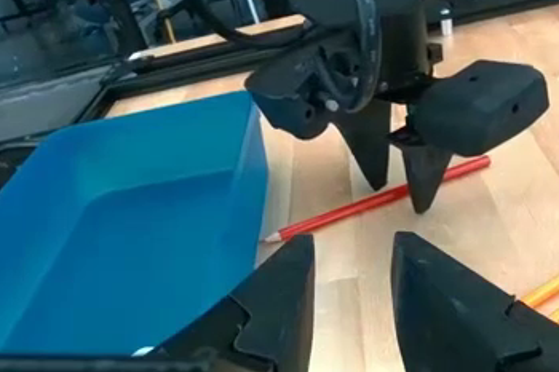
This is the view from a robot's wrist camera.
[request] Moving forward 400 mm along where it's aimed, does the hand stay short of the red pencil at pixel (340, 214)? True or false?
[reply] false
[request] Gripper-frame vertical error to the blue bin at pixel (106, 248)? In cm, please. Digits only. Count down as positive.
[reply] 14
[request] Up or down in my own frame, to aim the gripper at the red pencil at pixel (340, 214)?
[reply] down
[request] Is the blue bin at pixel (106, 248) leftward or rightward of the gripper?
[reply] left
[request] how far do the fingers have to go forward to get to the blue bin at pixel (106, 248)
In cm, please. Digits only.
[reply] 25
